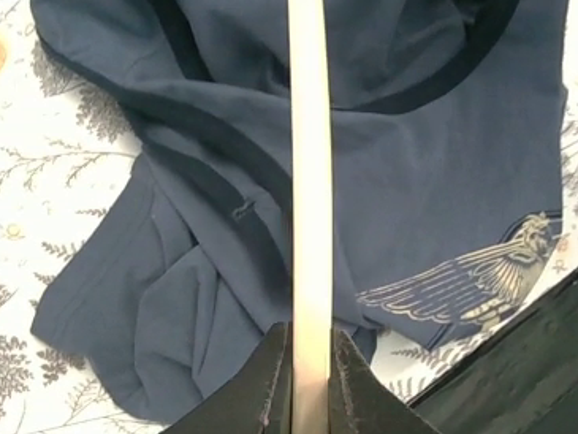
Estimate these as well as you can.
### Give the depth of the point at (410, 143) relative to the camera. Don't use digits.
thirty-eight centimetres

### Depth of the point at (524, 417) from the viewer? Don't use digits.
forty-three centimetres

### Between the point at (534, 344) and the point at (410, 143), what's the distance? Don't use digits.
eighteen centimetres

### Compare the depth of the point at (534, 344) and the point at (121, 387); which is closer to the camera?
the point at (121, 387)

